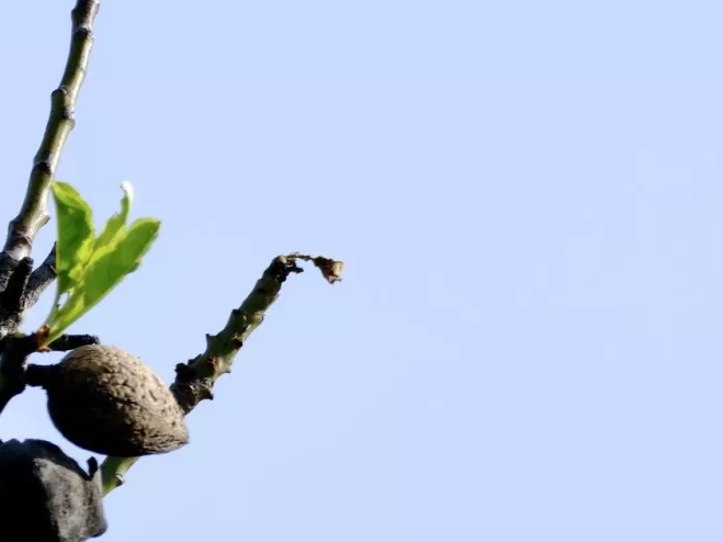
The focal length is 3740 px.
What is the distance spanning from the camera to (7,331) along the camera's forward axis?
5671 millimetres

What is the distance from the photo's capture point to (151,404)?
5106 millimetres

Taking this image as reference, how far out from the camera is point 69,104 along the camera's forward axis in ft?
22.8

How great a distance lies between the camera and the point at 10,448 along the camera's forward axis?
4.98 m

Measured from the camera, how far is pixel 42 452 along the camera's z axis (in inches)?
197

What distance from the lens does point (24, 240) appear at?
22.3ft

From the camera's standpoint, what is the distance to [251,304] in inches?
282

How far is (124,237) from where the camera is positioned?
16.6 feet

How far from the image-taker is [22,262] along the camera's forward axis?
5.14 meters
